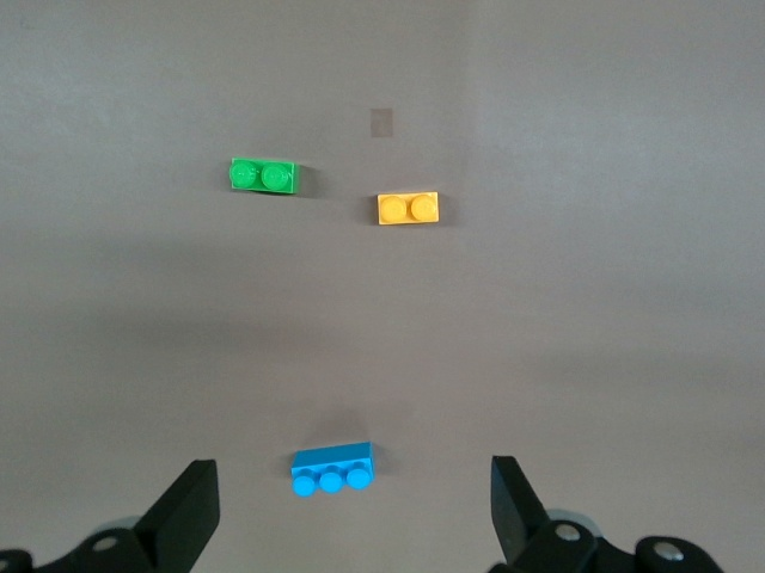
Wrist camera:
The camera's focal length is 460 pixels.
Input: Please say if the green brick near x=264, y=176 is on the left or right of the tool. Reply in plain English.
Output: With respect to the fingers, the green brick near x=264, y=176 is located on the left.
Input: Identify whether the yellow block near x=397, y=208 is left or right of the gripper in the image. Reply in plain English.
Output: With the gripper as reference, the yellow block near x=397, y=208 sits to the right.
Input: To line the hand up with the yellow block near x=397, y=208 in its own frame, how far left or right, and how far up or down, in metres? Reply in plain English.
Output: To center the yellow block near x=397, y=208 on the tool axis, the gripper moves 0.021 metres to the right and 0.120 metres up.
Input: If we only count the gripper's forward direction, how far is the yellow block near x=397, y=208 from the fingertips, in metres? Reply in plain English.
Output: Along the tool axis, the yellow block near x=397, y=208 sits beyond the tool tip by 0.327 metres.
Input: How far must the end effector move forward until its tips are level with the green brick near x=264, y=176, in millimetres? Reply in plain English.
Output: Looking down the gripper's axis, the fingertips are behind the green brick near x=264, y=176 by 318 millimetres.
